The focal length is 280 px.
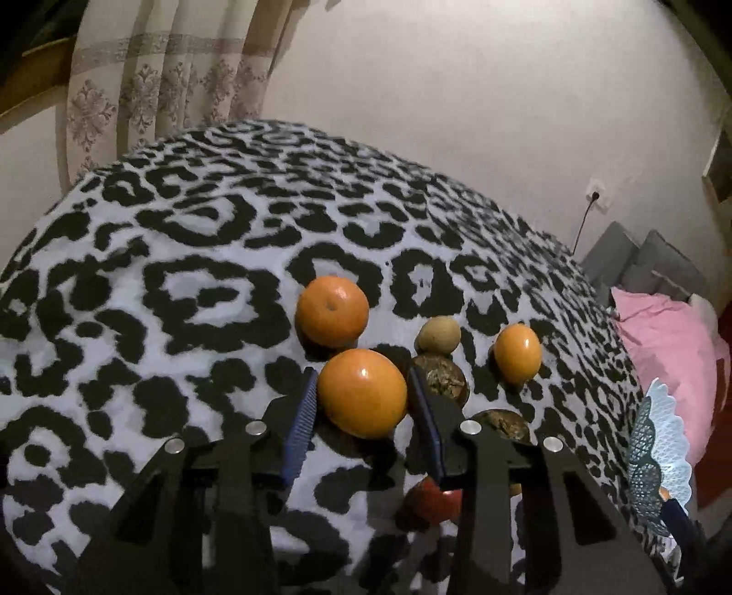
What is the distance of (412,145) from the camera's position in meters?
0.98

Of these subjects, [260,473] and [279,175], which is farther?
[279,175]

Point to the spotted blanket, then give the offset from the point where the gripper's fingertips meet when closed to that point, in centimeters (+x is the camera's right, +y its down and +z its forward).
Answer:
(160,284), offset (-12.2, -4.5, 0.8)

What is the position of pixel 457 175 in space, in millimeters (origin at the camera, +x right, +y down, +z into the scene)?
(387, -519, 1027)

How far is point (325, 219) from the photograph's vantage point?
8.99 inches

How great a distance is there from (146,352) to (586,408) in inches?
13.76

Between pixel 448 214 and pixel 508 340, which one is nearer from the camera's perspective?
pixel 508 340

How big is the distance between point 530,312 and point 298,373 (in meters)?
0.24

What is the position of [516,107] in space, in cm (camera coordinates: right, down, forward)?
(60.3, -76.1, 78.4)

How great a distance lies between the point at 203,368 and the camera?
0.12 metres

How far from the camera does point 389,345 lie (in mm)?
175

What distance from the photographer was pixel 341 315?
0.14 meters

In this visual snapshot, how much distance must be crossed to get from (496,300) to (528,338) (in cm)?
7.3

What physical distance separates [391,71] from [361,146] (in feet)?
2.41

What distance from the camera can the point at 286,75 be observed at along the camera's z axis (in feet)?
2.71

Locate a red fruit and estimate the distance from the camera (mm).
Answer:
(433, 501), 100 mm

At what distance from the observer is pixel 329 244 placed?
0.21 meters

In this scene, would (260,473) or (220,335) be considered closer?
(260,473)

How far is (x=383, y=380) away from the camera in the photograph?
4.26 inches
